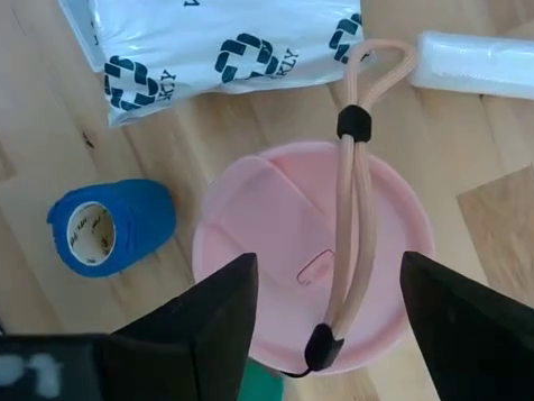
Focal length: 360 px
Q: In the picture, is the blue tape roll further left or further right than the pink round container seen at (268,201)?
A: left
Q: Is the blue tape roll thinner than 70 mm in width?
A: yes
